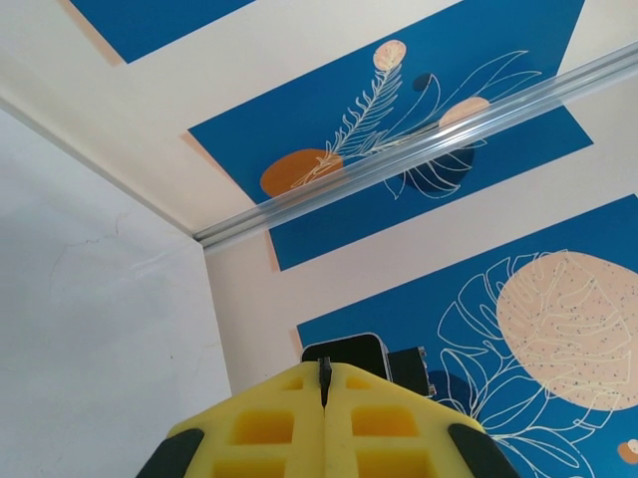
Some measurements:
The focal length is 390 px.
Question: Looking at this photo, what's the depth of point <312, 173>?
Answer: 75.1cm

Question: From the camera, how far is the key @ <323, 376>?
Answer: 8.2cm

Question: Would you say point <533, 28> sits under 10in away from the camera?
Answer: No

